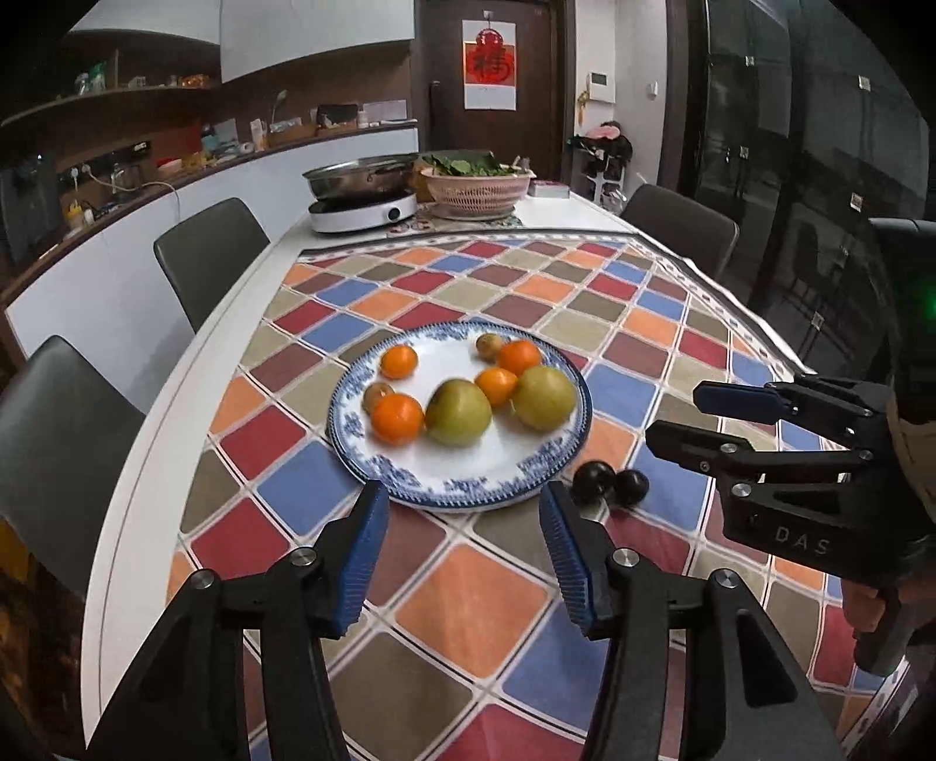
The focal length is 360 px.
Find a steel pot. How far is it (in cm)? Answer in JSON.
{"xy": [359, 181], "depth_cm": 60.1}
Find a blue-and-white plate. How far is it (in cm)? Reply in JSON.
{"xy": [468, 488], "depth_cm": 23.4}
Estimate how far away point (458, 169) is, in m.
0.72
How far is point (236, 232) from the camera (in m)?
0.72
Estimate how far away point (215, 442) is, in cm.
27.8
